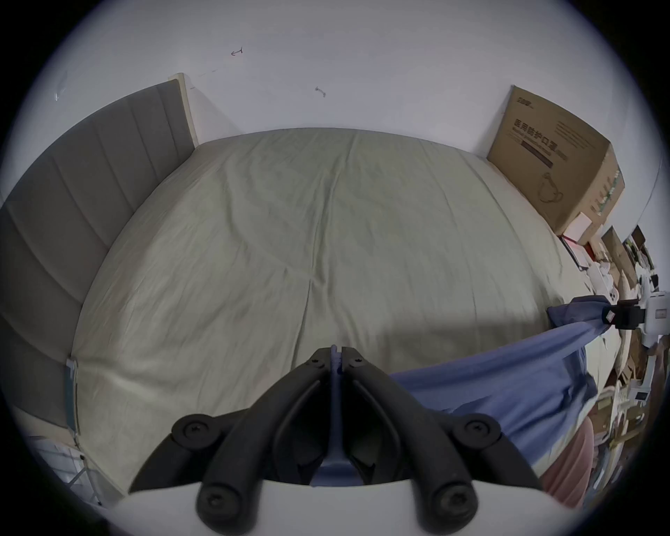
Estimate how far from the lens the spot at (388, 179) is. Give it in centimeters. 44.9 cm
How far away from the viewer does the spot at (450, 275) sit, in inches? 11.4 in
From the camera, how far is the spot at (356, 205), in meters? 0.376 m
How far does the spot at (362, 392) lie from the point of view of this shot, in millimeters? 72 mm
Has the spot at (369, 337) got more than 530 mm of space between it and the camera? no
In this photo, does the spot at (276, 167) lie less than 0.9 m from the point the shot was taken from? yes
